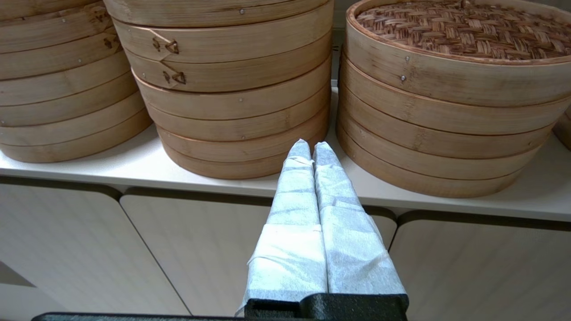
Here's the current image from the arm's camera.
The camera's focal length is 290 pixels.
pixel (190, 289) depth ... 67.0 centimeters
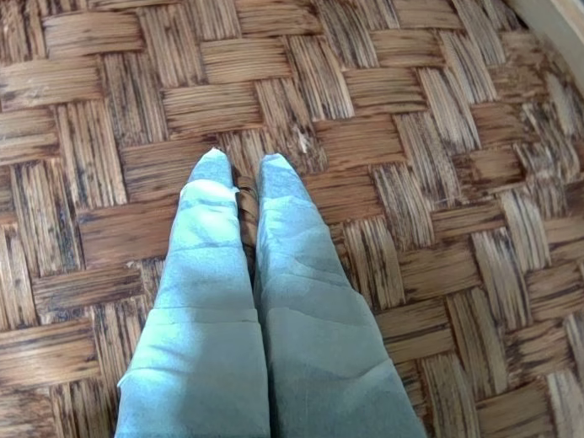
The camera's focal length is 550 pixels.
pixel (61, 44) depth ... 12.5 centimeters
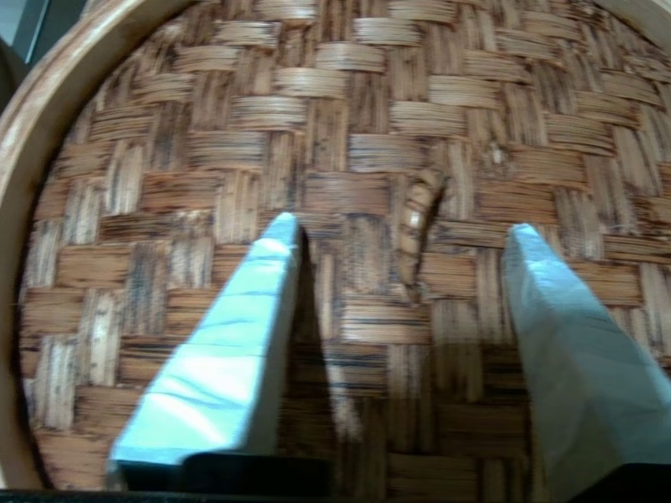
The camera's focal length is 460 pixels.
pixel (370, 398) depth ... 12.2 centimeters
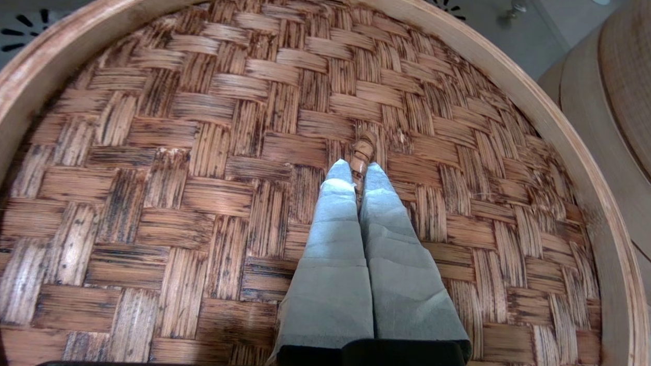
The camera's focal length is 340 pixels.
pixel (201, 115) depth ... 13.7 centimeters
